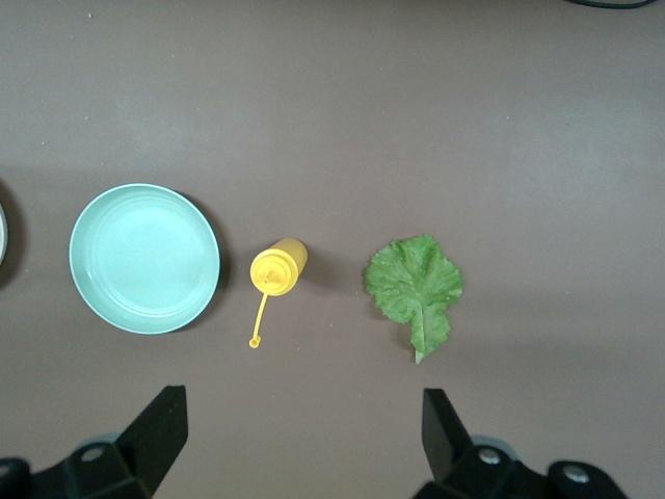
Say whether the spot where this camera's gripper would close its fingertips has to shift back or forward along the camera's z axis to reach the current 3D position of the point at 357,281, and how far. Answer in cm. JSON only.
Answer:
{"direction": "forward", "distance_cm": 37.9}

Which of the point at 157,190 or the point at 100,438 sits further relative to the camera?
the point at 100,438

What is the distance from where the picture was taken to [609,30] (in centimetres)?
48.9

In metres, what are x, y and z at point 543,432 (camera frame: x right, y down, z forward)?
(0.296, 0.258, 0.565)

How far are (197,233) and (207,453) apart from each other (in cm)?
32.6

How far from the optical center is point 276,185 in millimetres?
527

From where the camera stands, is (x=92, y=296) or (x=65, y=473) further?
(x=92, y=296)

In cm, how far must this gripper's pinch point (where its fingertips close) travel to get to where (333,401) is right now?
43.2

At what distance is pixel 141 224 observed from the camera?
53.4 cm

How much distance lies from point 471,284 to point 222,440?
0.418 m

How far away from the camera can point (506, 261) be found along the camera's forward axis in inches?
20.96

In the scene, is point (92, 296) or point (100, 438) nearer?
point (92, 296)

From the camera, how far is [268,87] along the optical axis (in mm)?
511

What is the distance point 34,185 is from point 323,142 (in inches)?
15.53

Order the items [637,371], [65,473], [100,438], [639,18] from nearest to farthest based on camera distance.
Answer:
[65,473]
[639,18]
[637,371]
[100,438]

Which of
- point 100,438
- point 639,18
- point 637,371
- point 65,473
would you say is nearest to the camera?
point 65,473

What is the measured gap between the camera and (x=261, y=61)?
50.6 cm

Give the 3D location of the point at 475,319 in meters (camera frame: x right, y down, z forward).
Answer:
(0.190, 0.093, 0.545)

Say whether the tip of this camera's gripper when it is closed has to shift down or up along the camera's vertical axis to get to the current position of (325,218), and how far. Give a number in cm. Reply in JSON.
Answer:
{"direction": "up", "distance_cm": 10.2}

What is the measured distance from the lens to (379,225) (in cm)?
53.1

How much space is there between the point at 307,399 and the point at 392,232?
264 millimetres

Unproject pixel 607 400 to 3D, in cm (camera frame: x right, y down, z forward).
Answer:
(37.9, 20.9, 55.5)

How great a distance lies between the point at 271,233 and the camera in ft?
1.761

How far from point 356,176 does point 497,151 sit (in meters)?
0.182

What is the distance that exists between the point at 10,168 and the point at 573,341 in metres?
0.796

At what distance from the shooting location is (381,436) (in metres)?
0.573

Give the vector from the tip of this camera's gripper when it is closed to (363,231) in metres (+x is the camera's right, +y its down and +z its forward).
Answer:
(0.048, -0.086, 0.369)
